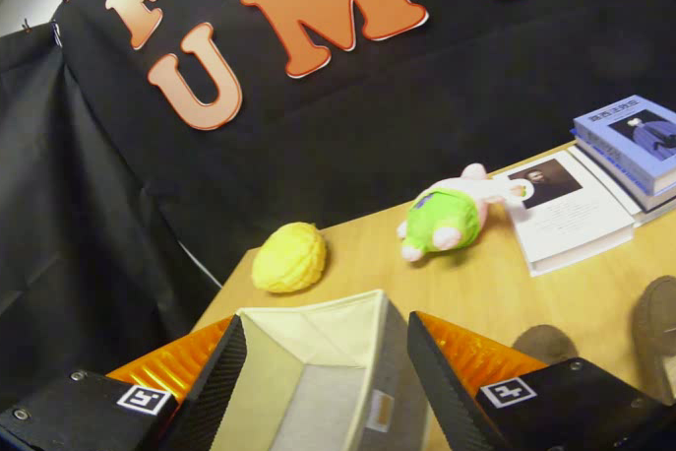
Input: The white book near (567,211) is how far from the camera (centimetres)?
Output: 37.2cm
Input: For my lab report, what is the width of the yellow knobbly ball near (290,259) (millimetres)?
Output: 145mm
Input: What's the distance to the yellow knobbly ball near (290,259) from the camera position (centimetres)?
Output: 57.9cm
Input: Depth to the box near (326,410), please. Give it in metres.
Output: 0.305m
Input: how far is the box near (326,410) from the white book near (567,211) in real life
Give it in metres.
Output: 0.451m
